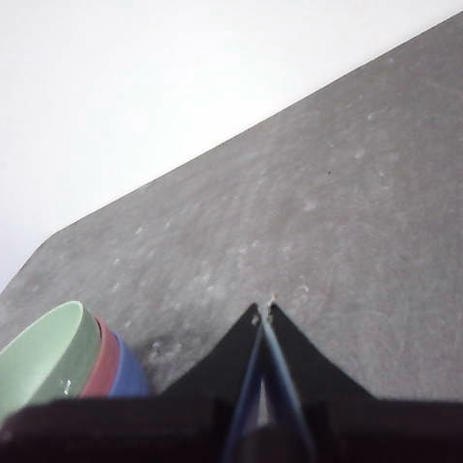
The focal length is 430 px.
- the green bowl at (x=19, y=370) left-right offset from the fingertips (centimeters; use signs: + is right): -22.0
- the green bowl at (x=19, y=370) approach depth from fingertips (centimeters): 20.8
